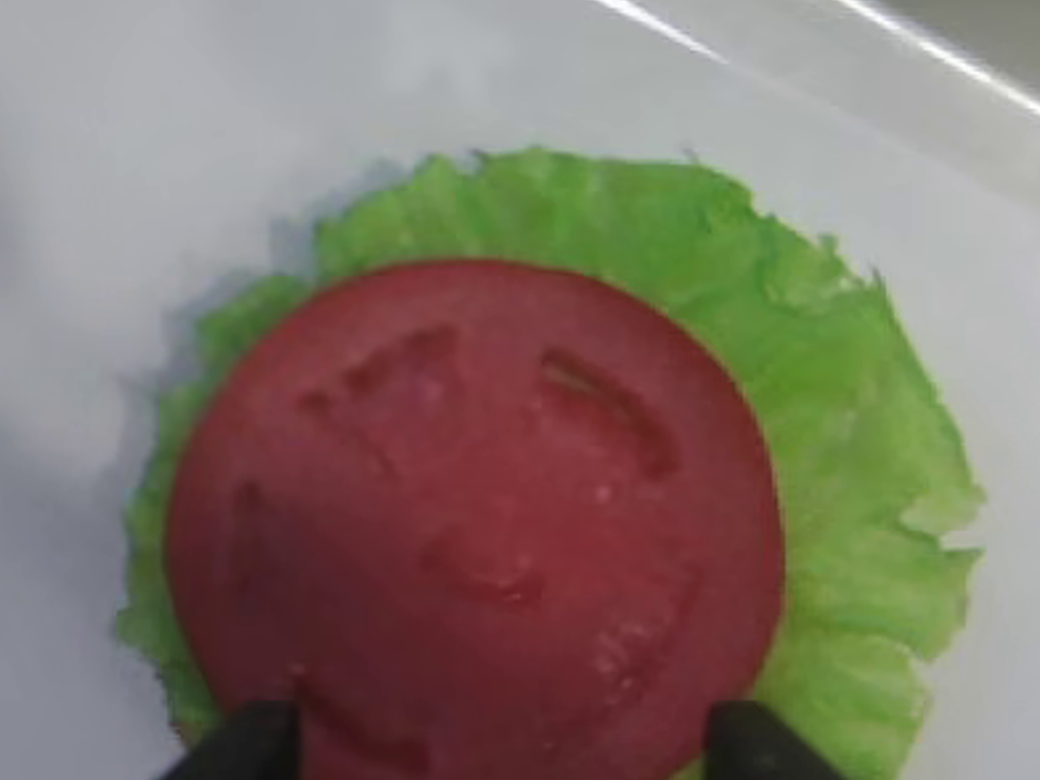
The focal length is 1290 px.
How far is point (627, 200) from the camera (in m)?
0.192
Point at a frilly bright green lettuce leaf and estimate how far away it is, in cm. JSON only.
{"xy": [874, 473], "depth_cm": 18.4}
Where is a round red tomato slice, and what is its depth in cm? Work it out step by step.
Location: (478, 521)
Endpoints: (168, 576), (778, 518)
Span in the image = √((778 − 168)² + (576 − 518)²) = 613 px
True span ≈ 8.6 cm
Distance from the camera = focal length × true span ÷ span in the image = 1290 × 8.6 ÷ 613 = 18.1 cm
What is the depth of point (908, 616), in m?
0.190
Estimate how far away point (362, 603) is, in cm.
17.3
